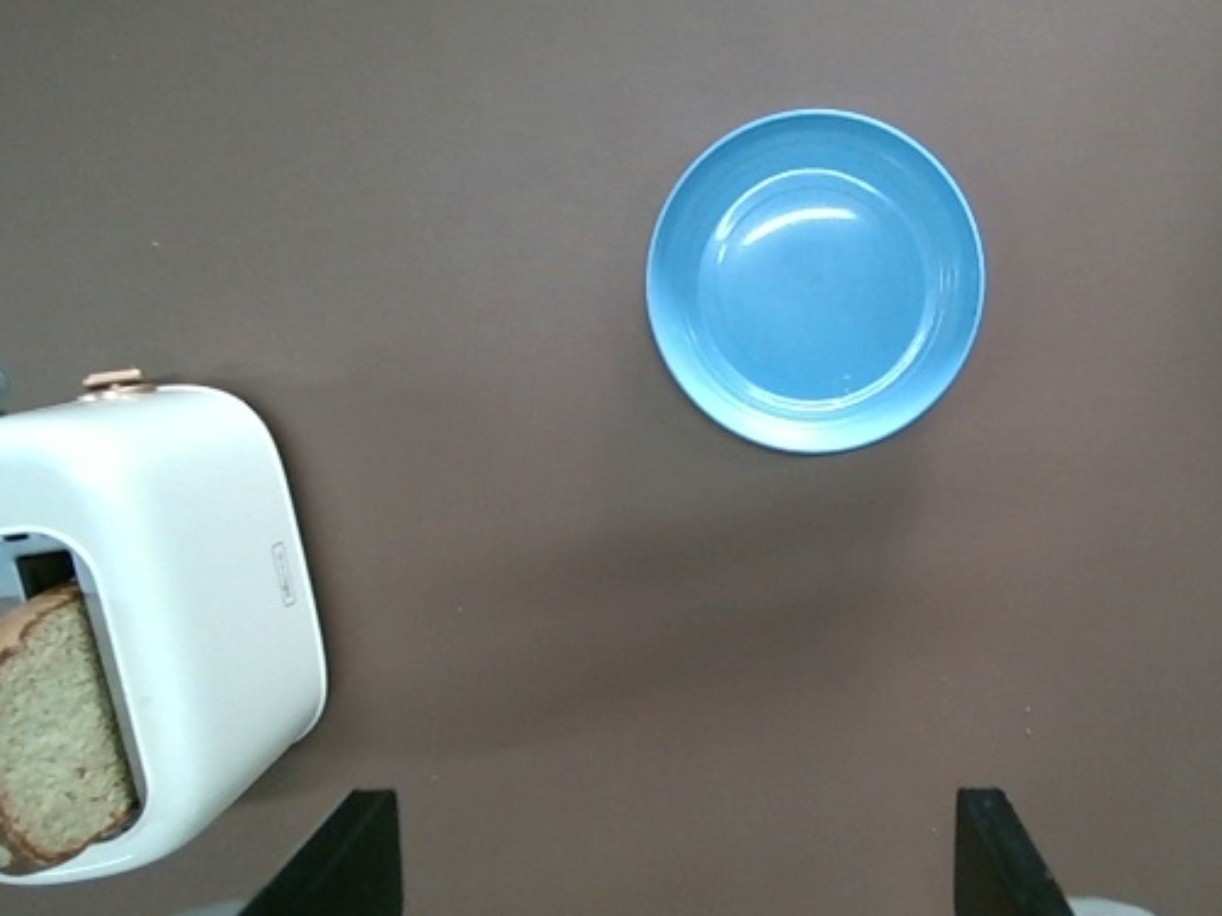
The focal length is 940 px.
Looking at the blue plate at (817, 275), how wide is it?
=> approx. 198 mm
Looking at this photo, is the blue plate at (817, 275) or the bread slice at (44, 786) farther from where the picture was taken?
=> the blue plate
